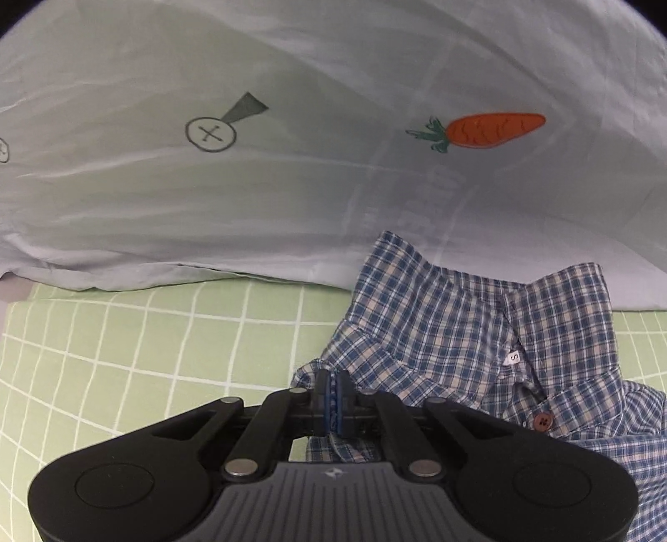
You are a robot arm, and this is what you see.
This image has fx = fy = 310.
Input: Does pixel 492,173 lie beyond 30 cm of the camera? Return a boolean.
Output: False
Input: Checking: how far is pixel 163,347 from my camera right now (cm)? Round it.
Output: 19 cm
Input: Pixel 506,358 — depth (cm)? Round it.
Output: 17 cm
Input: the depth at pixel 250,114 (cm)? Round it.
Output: 13 cm
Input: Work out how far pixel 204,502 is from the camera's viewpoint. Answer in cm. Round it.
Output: 5 cm
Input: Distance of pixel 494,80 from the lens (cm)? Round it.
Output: 10 cm
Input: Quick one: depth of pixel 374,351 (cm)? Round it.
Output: 16 cm
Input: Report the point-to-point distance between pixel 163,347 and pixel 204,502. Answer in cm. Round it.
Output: 17 cm
